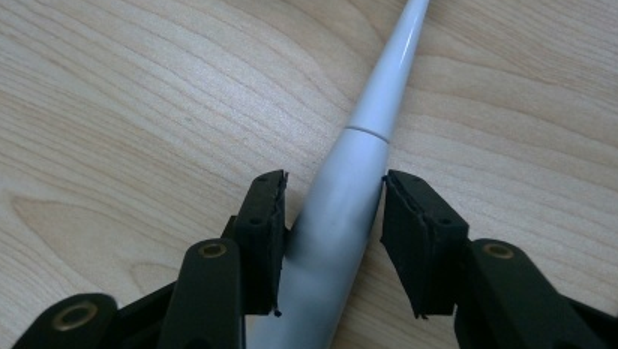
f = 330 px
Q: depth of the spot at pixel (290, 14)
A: Roughly 12.8 centimetres.
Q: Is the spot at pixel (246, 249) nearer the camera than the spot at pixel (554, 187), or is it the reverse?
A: It's the spot at pixel (246, 249).
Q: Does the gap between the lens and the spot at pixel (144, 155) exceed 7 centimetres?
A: Yes
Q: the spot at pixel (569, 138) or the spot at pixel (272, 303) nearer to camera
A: The spot at pixel (272, 303), it seems.
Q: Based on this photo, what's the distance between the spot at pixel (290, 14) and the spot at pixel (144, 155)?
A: The distance is about 7.9 centimetres.
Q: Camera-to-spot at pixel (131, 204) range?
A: Depth: 12.4 centimetres.
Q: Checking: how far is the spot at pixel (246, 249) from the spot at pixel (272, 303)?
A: ~1.5 centimetres
